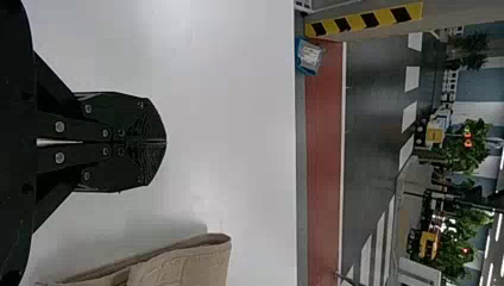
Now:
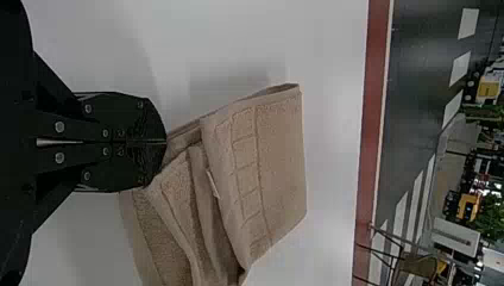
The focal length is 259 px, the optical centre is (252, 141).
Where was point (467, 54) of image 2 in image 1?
[414, 103]
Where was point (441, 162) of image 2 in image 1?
[401, 203]
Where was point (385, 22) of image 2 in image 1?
[340, 80]
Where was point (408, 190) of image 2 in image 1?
[371, 232]
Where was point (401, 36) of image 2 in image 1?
[355, 88]
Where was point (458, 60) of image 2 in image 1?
[407, 109]
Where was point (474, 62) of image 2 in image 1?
[421, 109]
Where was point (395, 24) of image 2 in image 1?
[348, 79]
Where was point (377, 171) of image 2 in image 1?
[340, 217]
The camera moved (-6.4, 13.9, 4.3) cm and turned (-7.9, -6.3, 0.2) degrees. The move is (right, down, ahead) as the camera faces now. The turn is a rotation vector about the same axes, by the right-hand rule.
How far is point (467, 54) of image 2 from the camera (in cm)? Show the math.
In image 1: (414, 103)
Lens distortion: small
With the camera's turn undone = (414, 103) rotated by (7.9, 6.3, -0.2) degrees = (463, 60)
Shift in y = 60 − 54 = 6 px, too small to triangulate
Estimated depth ≈ 610.0 cm
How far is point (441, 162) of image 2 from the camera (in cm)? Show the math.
In image 1: (401, 203)
Lens distortion: small
With the camera's turn undone = (401, 203) rotated by (7.9, 6.3, -0.2) degrees = (438, 169)
Shift in y = 169 − 162 = 7 px, too small to triangulate
Estimated depth ≈ 600.1 cm
